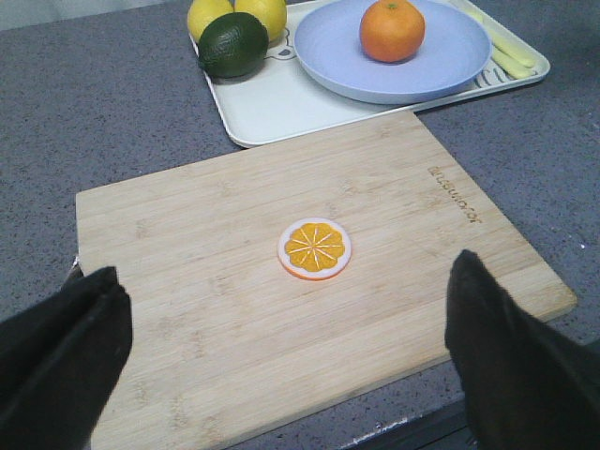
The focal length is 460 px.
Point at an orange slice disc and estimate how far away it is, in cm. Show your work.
Location: (313, 248)
Opposite edges: (277, 248), (351, 248)
Size in the image = 351 - 277 = 74 px
Actual size ≈ 5.6 cm
Depth = focal length * actual size / size in the image = 460 * 5.6 / 74 = 34.8 cm
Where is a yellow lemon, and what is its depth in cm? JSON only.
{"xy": [276, 22], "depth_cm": 55.3}
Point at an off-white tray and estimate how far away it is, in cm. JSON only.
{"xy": [277, 103], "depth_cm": 50.3}
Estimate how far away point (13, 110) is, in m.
0.507
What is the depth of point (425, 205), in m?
0.383
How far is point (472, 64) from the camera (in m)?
0.527
